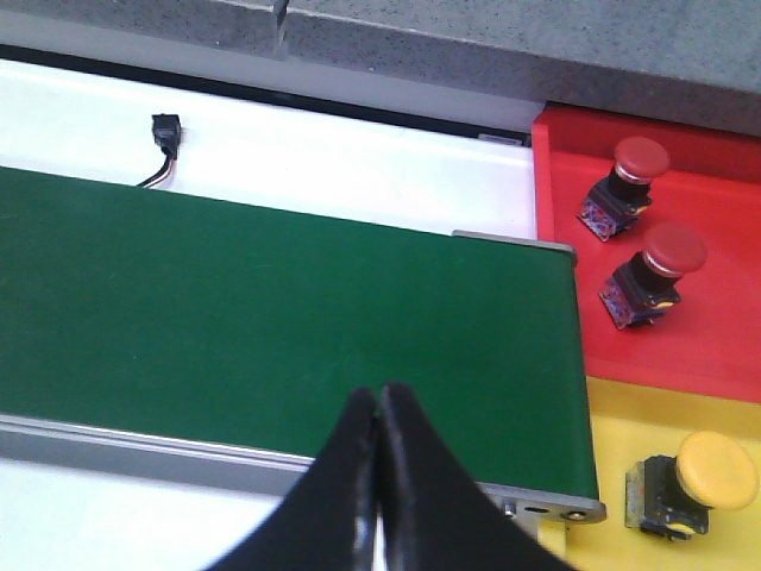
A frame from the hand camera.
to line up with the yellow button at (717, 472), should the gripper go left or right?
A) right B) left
A) right
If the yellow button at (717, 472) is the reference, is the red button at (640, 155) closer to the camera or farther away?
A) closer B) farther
B) farther
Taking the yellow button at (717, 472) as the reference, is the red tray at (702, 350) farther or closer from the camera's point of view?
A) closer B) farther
B) farther
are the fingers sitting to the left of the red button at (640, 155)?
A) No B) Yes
B) Yes
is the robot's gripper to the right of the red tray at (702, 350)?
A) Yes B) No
B) No
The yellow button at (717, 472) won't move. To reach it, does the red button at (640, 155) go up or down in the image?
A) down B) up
A) down
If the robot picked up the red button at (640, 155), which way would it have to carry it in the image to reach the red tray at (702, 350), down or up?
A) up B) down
B) down
